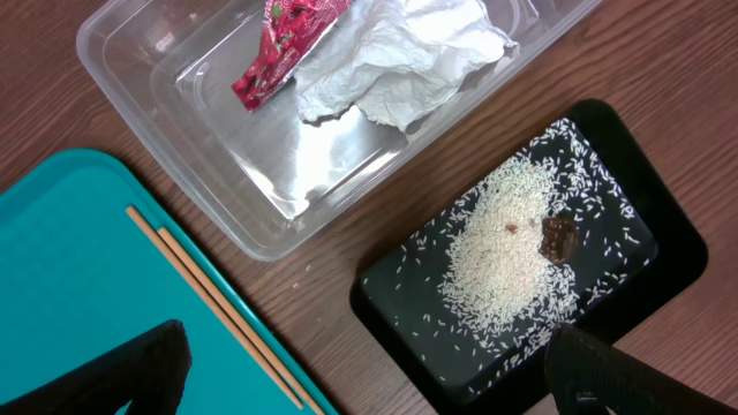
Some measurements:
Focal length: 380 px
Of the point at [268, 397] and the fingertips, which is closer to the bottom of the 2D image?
The point at [268, 397] is closer to the bottom edge than the fingertips.
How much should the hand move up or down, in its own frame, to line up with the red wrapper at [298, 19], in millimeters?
It's 83 millimeters up.
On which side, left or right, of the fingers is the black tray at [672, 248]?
Right!
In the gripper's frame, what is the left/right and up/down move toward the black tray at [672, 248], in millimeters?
Move the gripper 284 millimeters right and 108 millimeters down.
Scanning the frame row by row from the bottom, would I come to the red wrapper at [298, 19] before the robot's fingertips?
No.
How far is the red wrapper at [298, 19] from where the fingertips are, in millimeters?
It measures 265 millimeters.
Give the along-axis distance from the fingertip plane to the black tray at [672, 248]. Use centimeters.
22.7 centimeters along the approach axis.
